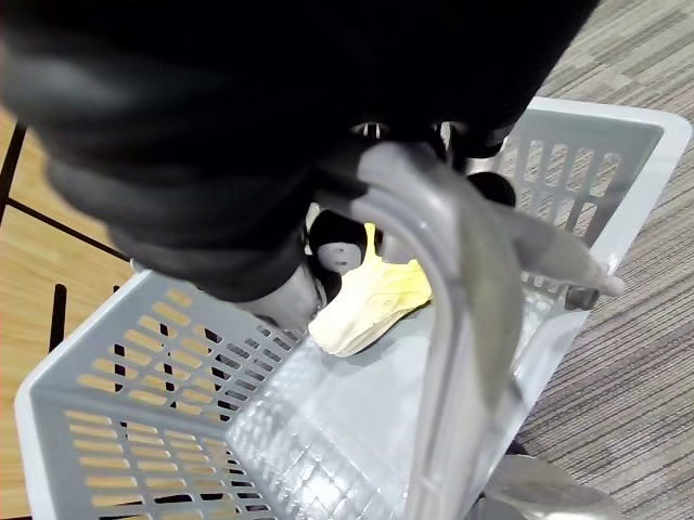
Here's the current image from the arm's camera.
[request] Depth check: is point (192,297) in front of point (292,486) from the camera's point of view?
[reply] Yep
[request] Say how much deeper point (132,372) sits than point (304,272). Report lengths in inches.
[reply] Compared with point (304,272), point (132,372) is farther from the lens by 6.6 inches.
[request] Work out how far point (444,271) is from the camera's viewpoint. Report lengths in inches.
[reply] The range from the camera to point (444,271) is 2.7 inches.
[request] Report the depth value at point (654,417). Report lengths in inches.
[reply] Point (654,417) sits 17.7 inches from the camera.
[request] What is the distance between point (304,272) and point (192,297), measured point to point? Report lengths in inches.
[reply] From point (304,272) to point (192,297) it is 8.4 inches.
